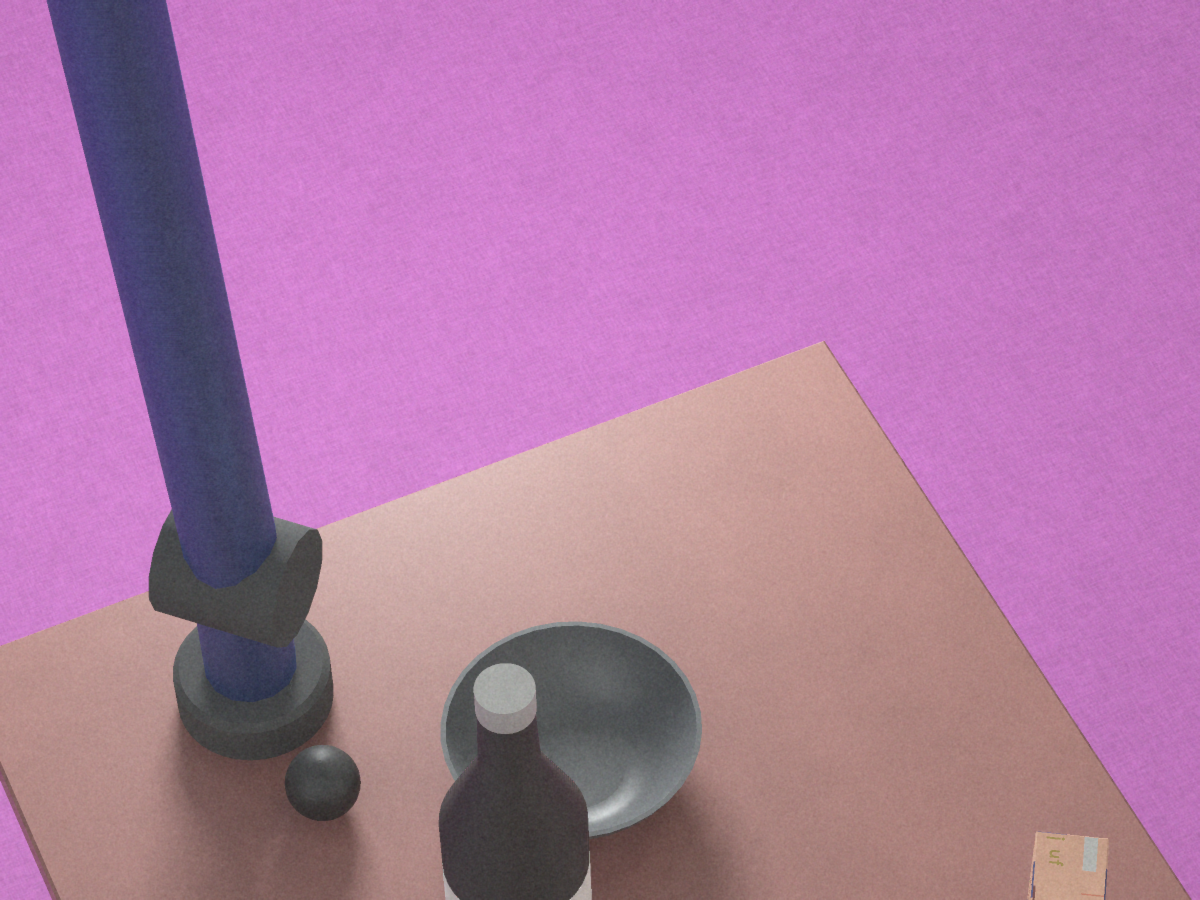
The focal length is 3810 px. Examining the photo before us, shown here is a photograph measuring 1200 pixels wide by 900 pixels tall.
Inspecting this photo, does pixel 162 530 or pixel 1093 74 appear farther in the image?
pixel 1093 74

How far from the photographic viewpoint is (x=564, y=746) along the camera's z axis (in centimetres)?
217.9

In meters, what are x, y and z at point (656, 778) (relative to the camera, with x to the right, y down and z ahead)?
(0.032, 0.186, 2.154)

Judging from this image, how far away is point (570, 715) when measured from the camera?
2.192 m

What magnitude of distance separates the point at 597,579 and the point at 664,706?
0.379 ft

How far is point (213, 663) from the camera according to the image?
2.146m

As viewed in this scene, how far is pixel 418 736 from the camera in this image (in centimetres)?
219.0

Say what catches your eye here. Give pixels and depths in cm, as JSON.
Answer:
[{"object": "ball", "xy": [322, 783], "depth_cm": 212.4}, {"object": "bowl", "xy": [593, 716], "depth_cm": 219.1}]

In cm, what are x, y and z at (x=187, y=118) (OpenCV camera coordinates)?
(-19.3, -15.5, 178.5)

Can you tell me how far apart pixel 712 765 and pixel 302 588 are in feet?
0.849

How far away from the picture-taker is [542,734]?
2.184m

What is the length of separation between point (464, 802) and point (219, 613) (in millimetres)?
246

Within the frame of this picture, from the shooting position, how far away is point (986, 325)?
132.00 inches

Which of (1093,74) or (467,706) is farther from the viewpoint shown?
(1093,74)

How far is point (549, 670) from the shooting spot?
219.4 cm

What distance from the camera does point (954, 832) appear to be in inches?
84.34

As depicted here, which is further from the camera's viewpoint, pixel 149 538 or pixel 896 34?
pixel 896 34

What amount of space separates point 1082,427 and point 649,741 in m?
1.185
